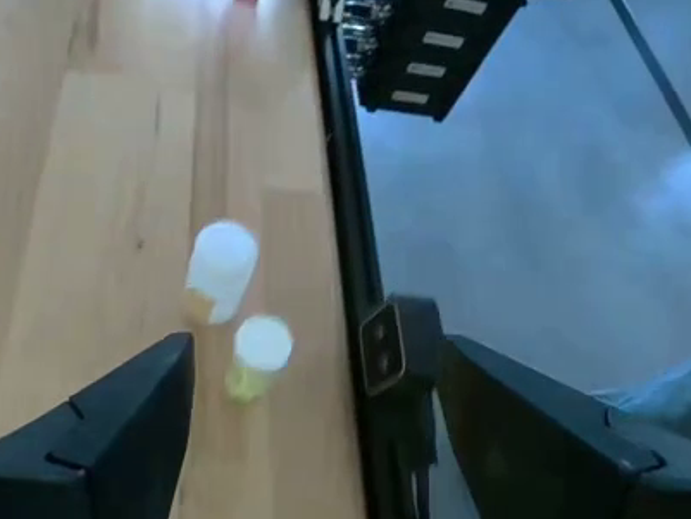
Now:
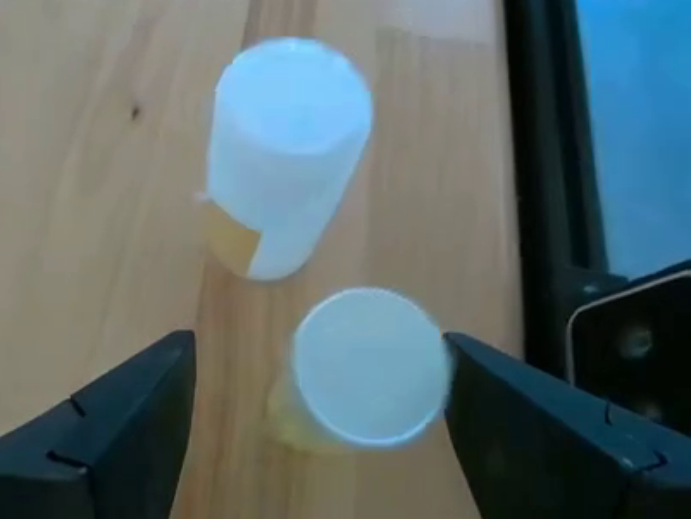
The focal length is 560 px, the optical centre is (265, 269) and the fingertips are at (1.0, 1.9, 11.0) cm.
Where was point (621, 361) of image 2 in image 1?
[375, 340]
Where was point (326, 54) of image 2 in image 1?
[238, 230]
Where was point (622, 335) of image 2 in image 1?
[376, 329]
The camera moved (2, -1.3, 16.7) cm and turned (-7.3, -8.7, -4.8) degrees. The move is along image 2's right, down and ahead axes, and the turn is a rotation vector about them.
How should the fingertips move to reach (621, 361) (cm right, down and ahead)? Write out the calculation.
Same point in image 1: (375, 340)
Lens distortion: small
Corrected for the turn = (375, 340) rotated by (7.3, 8.7, 4.8) degrees = (462, 283)
Parallax in x = 462 - 621 = -159 px
Pixels from centre = 462 - 265 = 197 px
Depth = (focal length * move right - pixels from centre * move ahead) / parallax = (560 * 2 - 197 * 16.7) / (-159) = (1120 - 3289.9) / (-159) = -2169.9 / (-159) = 13.6 cm
Right of the camera ≈ 8.8 cm
Down from the camera ≈ 2.3 cm
From the fingertips = (right, down, depth) - fingertips = (8.8, 2.3, 13.6) - (1.0, 1.9, 11.0) = (7.8, 0.4, 2.6) cm
If I closed now, would that point be between the fingertips? no
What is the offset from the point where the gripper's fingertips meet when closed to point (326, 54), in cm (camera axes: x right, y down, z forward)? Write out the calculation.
Same point in image 1: (238, 230)
Lens distortion: small
Corrected for the turn = (238, 230) rotated by (7.3, 8.7, 4.8) degrees = (330, 158)
Parallax in y = 158 - 54 = 104 px
Pixels from centre = 158 - 269 = -111 px
Depth = (focal length * move down - pixels from centre * move ahead) / parallax = (560 * (-1.3) - (-111) * 16.7) / 104 = (-728 - (-1853.7)) / 104 = 1125.7 / 104 = 10.8 cm
Right of the camera = (x - centre x) * depth / focal length = (326 - 265) * 10.8 / 560 = 1.2 cm
Down from the camera = (y - centre y) * depth / focal length = (54 - 269) * 10.8 / 560 = -4.1 cm
From the fingertips = (right, down, depth) - fingertips = (1.2, -4.1, 10.8) - (1.0, 1.9, 11.0) = (0.2, -6.0, -0.2) cm
If I closed now, would that point be between the fingertips? no
